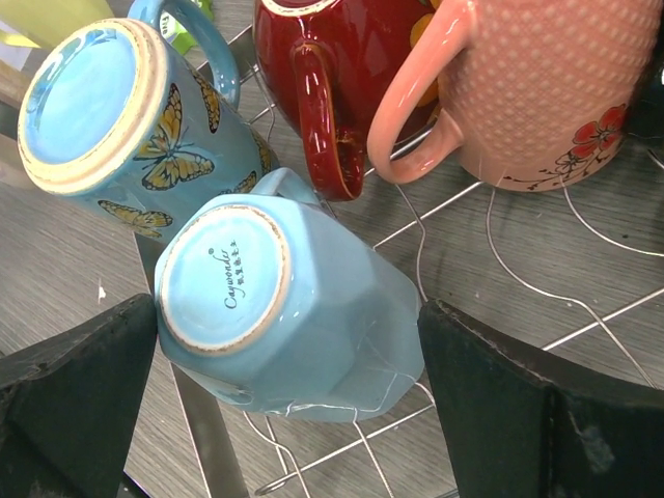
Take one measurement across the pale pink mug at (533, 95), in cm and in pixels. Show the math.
Actual span ≈ 8.6 cm
Endpoints: (385, 95), (630, 95)
Span in the image = 630 − 385 = 245 px
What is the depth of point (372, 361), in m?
0.155
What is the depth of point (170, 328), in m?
0.135
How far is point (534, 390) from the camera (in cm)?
7.8
